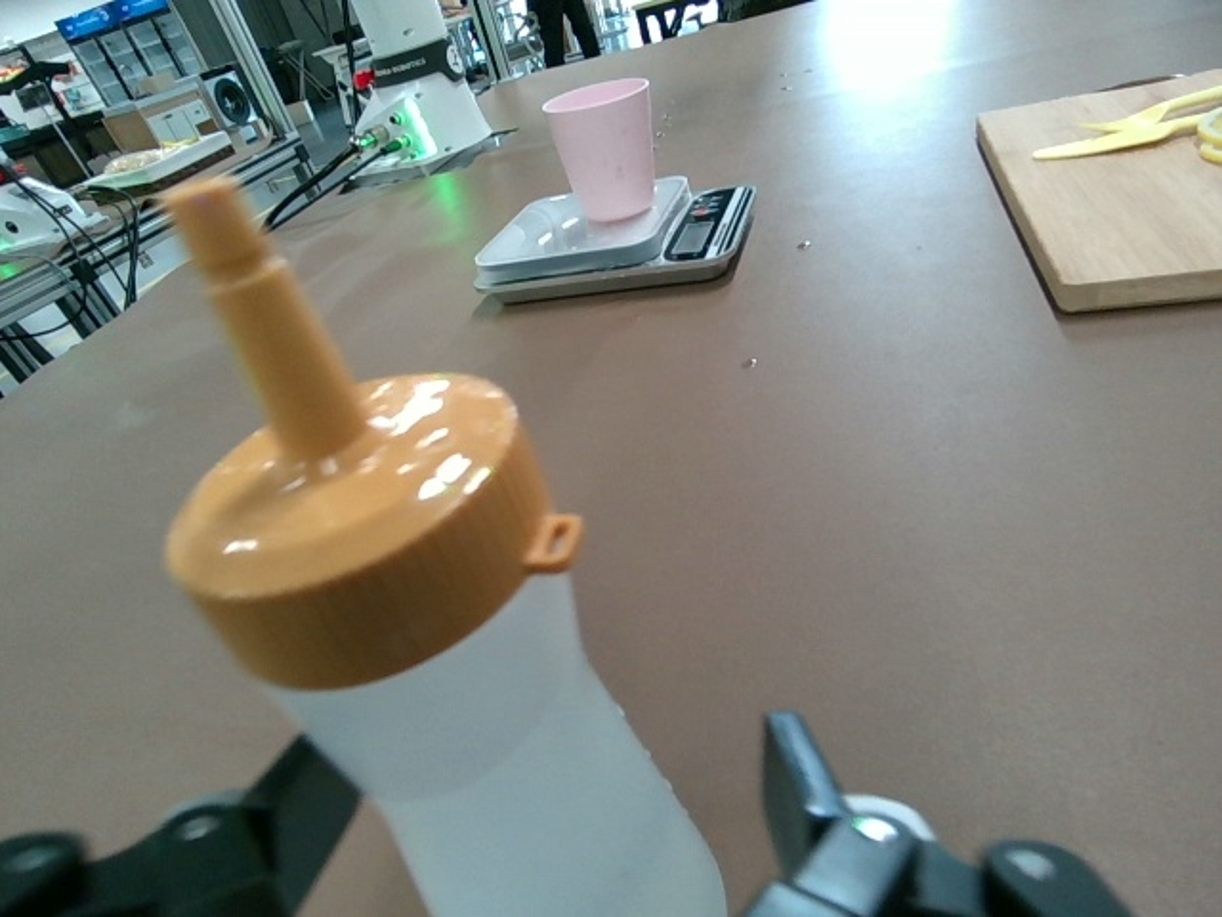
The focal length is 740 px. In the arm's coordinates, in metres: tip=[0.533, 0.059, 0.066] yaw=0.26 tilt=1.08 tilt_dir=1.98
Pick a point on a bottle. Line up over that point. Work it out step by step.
Bottle: pixel (480, 746)
Where the gripper would land: (567, 730)
Gap right in the image: about -0.001 m
Gap up in the image: about -0.029 m
Image right, in the arm's axes = (cos(yaw), sin(yaw)) = (cos(0.26), sin(0.26)) = (0.966, 0.257)
Image up, in the arm's axes = (-sin(yaw), cos(yaw)) = (-0.257, 0.966)
Move = gap right * image right + gap up * image up = -0.001 * (0.966, 0.257) + (-0.029) * (-0.257, 0.966) = (0.006, -0.028) m
Target = tip + move = (0.533, 0.059) + (0.006, -0.028) = (0.539, 0.031) m
Distance to move = sqrt(0.006^2 + (-0.028)^2) = 0.029 m
Lined up before the move (within 0.02 m)? 0.029 >= 0.02, so no
